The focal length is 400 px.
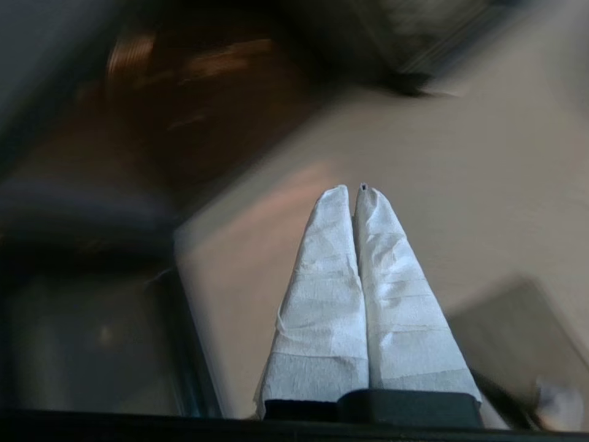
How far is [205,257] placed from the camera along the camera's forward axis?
0.552 meters

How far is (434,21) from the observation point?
0.355 meters

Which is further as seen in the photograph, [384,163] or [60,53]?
[384,163]

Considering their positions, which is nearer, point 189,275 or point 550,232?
point 550,232

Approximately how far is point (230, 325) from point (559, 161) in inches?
16.32

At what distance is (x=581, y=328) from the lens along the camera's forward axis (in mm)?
328

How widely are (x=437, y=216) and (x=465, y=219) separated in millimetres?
28

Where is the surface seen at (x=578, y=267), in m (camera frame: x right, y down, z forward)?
(0.250, 0.041, 0.333)

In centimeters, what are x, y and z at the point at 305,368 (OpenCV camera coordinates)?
(0.2, 2.6, 7.0)

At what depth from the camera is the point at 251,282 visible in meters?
0.508

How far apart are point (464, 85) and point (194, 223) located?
0.385 m

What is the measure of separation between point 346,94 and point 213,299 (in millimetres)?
315

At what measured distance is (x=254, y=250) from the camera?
51.0 cm

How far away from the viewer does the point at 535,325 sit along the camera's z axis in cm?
34.8

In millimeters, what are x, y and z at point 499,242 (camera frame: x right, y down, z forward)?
(196, 20, 367)

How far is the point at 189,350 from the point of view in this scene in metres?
0.553

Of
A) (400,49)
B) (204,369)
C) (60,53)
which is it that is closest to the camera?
(60,53)

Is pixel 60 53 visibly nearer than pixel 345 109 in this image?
Yes

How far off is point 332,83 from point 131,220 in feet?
1.041

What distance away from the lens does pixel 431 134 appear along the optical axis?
0.409 meters

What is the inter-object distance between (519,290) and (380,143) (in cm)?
20.6

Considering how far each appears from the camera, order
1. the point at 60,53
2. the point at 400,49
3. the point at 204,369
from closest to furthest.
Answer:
the point at 60,53 < the point at 400,49 < the point at 204,369

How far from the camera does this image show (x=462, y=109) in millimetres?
394
